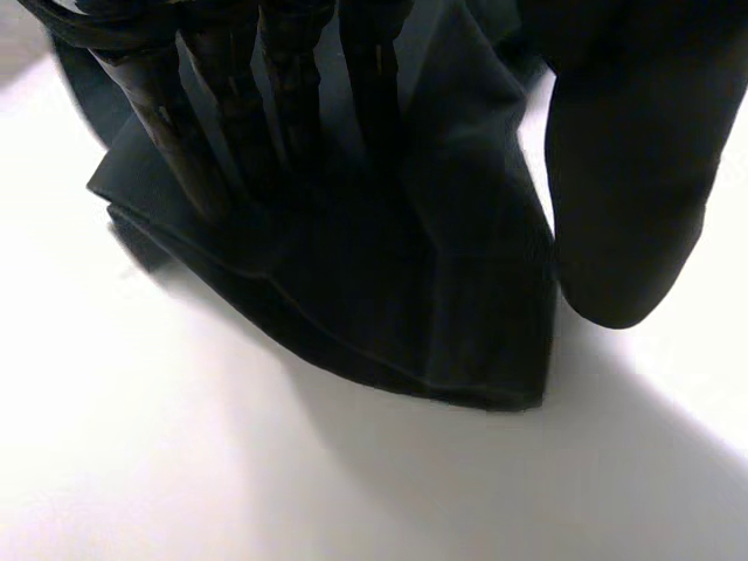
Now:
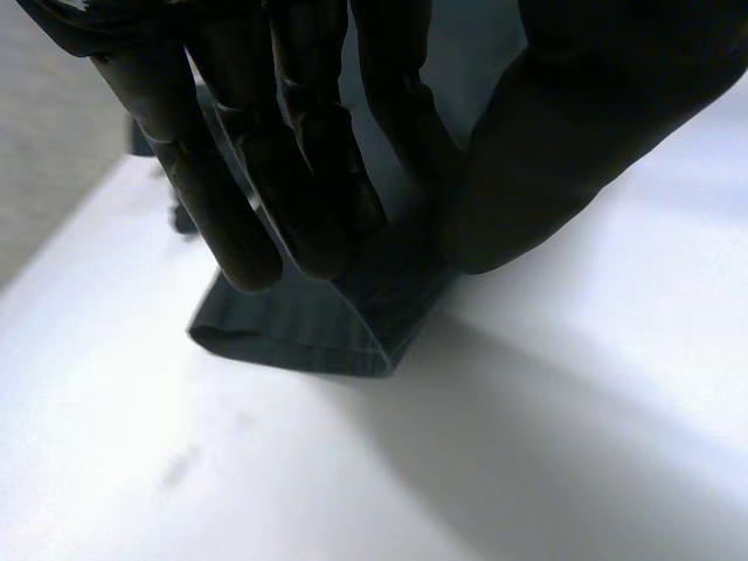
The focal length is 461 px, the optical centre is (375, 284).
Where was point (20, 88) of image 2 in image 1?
out of view
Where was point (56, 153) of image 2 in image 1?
out of view
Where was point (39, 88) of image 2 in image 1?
out of view
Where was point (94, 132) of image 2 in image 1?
out of view
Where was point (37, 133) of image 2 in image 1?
out of view
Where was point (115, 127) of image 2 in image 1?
out of view
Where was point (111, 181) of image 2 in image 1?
out of view
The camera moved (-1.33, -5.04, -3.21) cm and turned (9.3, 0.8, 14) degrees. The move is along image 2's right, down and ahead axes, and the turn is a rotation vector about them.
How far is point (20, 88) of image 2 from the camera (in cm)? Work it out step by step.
In image 1: out of view, so can't triangulate
Estimated depth ≈ 59.7 cm
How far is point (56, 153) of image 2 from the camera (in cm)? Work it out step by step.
In image 1: out of view, so can't triangulate
Estimated depth ≈ 65.6 cm
